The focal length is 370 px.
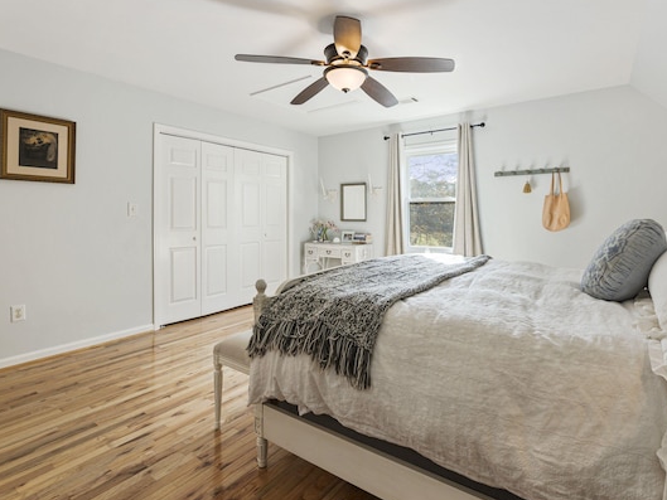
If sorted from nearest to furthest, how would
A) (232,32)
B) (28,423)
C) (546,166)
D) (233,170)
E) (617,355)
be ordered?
(617,355)
(28,423)
(232,32)
(546,166)
(233,170)

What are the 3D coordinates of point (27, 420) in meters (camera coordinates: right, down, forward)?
(-1.74, 0.97, 2.25)

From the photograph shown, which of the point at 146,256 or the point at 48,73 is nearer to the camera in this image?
the point at 48,73

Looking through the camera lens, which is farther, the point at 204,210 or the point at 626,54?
the point at 204,210

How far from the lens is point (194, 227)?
170 inches

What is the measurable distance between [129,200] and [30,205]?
746mm

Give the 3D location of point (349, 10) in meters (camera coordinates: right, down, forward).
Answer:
(0.11, -1.46, 2.28)

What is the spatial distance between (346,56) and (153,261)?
283cm

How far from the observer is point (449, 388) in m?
1.14

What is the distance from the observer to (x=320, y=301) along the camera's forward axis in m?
1.60

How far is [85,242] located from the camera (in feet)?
11.4

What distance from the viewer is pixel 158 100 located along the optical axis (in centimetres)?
391

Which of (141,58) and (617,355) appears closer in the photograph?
(617,355)

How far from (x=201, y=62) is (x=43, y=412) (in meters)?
2.70

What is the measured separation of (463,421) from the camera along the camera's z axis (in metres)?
1.10

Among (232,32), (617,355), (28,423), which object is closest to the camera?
(617,355)

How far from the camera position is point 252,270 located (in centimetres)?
501

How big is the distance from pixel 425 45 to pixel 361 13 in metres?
0.64

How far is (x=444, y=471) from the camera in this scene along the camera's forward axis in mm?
1233

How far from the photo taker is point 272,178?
204 inches

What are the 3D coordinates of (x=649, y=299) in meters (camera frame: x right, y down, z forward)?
(1.31, 0.20, 1.45)

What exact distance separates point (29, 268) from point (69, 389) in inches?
46.0

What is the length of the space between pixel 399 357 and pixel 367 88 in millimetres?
2129
